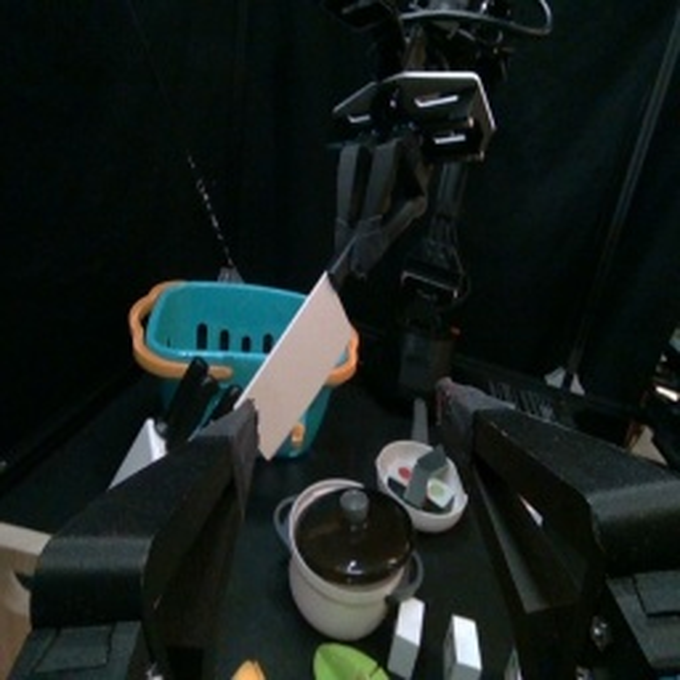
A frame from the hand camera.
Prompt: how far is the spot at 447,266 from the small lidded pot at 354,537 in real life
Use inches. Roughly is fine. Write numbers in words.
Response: Fourteen inches

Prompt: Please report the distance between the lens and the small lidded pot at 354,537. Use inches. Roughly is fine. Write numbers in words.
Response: Thirteen inches

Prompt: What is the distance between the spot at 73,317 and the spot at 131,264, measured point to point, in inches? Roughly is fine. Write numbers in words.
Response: Four inches

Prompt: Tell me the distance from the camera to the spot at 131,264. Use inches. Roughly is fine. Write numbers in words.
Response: Twenty-one inches

